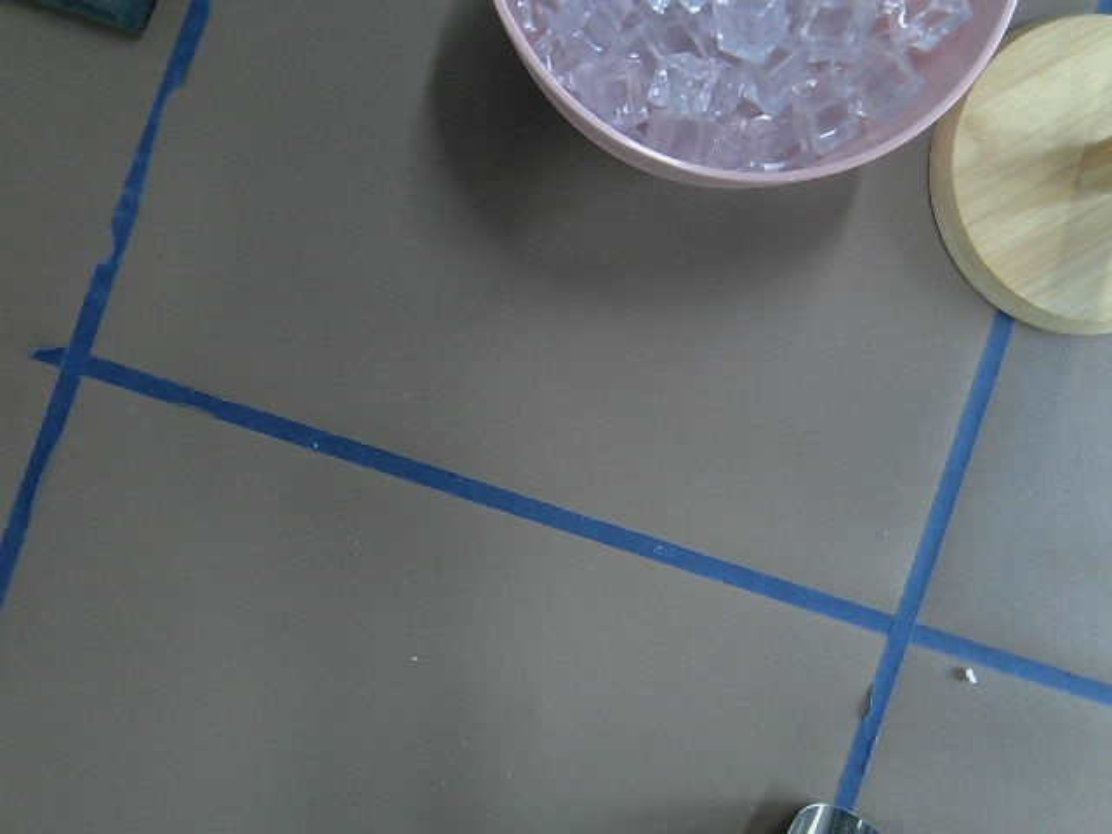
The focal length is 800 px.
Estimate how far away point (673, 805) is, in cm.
37.5
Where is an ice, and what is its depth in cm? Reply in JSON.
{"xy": [742, 33], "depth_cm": 32.7}
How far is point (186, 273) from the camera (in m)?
0.362
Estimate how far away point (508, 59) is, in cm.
37.1
